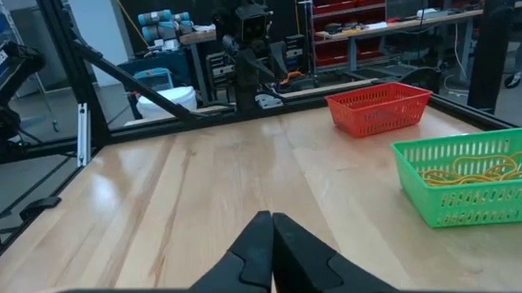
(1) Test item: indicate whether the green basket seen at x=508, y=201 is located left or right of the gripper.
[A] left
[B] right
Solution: [B]
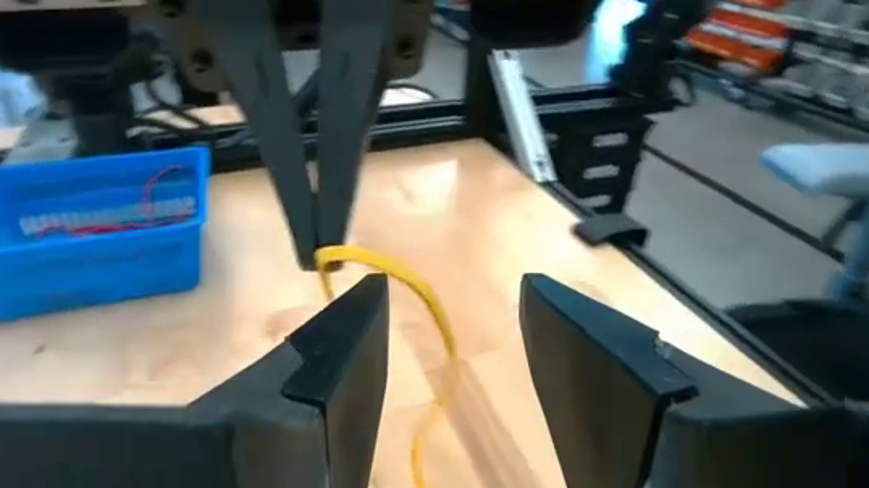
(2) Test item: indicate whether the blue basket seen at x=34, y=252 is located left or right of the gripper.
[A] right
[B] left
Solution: [B]
